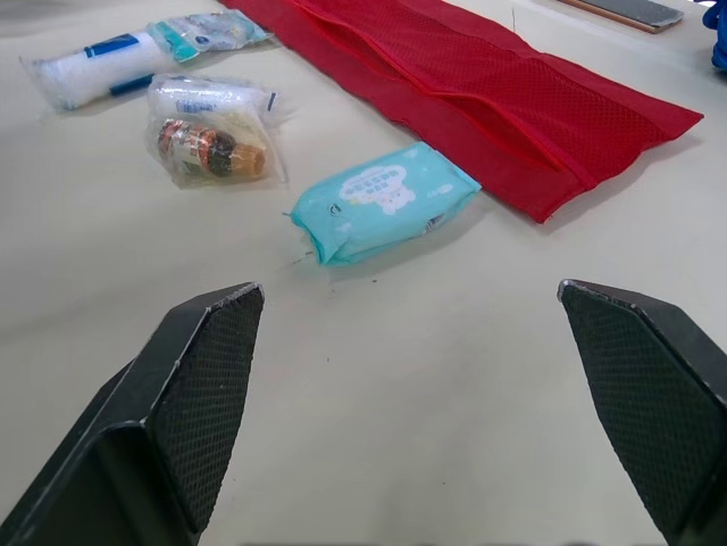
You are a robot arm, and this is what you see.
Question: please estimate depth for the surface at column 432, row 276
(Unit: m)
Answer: 0.225 metres

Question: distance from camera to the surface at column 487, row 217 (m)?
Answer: 0.257 metres

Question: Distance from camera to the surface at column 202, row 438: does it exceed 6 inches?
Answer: No

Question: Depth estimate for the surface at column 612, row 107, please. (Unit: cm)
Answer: 31.5 centimetres

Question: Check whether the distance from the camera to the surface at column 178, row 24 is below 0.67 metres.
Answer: Yes

